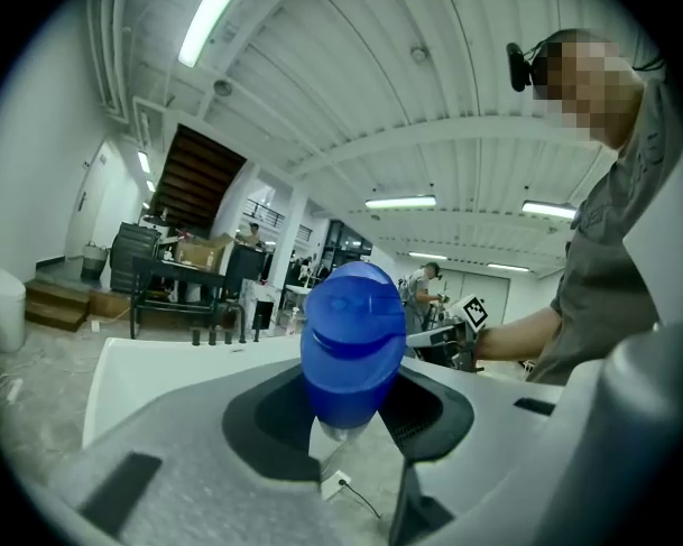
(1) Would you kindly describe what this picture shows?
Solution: A gripper with dark finger pads holds a blue plastic object in a bright workshop-like room, with people and cluttered tables in the background.
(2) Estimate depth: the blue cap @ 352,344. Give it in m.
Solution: 0.06m
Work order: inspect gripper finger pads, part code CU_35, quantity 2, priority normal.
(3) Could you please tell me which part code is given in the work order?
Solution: The part code is CU_35.
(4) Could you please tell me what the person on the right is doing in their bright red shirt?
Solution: The shirt is actually grey, not red, and the person is reaching an arm toward a device with a black-and-white marker.
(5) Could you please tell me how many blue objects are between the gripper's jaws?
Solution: Just one.
